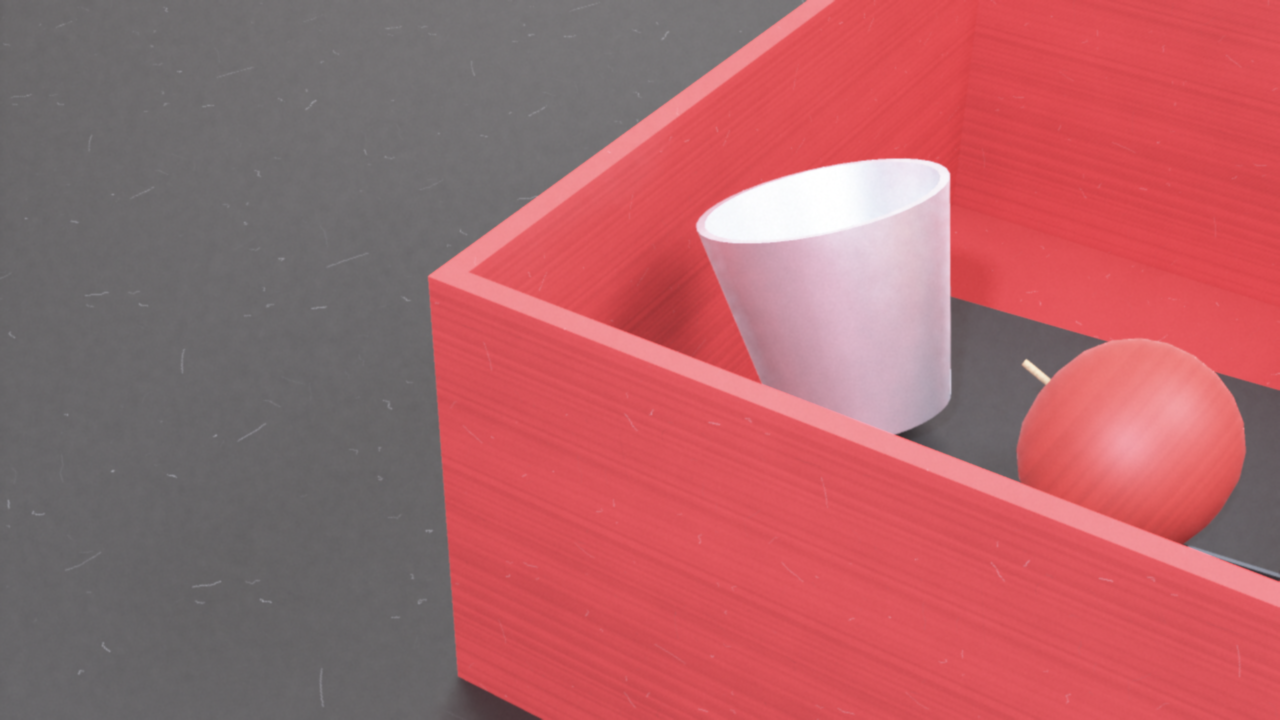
Q1. The cup at (843, 286) is how far from the spot at (1095, 274)?
(1) 456 mm
(2) 321 mm
A1. (2) 321 mm

Q2. When you look at this picture and think about how far things are from the camera, which would you say is nearer, the cup at (843, 286) or the spot at (963, 545)?
(1) the cup at (843, 286)
(2) the spot at (963, 545)
A2. (2) the spot at (963, 545)

Q3. From the spot at (610, 609), how far is the spot at (963, 545)?
(1) 140 mm
(2) 254 mm
A3. (1) 140 mm

Q4. So how far away from us is the spot at (1035, 478) in this picture?
(1) 789 mm
(2) 1109 mm
(3) 561 mm
(4) 1560 mm
A4. (3) 561 mm

Q5. The spot at (1095, 274) closer than the spot at (510, 415)?
(1) No
(2) Yes
A5. (1) No

Q6. Less than 440 mm from the camera: is that where the spot at (610, 609) is?
(1) Yes
(2) No
A6. (2) No

Q7. Need the farther of the spot at (89, 545) and the spot at (1129, 261) from the camera.
(1) the spot at (89, 545)
(2) the spot at (1129, 261)
A7. (2) the spot at (1129, 261)

